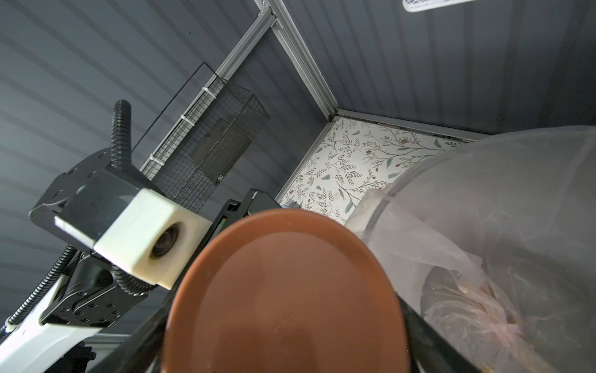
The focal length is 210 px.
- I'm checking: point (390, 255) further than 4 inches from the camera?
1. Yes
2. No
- 1
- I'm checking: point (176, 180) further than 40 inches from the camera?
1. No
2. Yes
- 1
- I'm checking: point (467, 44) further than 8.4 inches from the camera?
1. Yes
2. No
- 1
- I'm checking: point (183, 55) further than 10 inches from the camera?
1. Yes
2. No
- 1
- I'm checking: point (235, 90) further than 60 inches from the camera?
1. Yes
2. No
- 2
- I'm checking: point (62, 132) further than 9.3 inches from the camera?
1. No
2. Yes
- 2
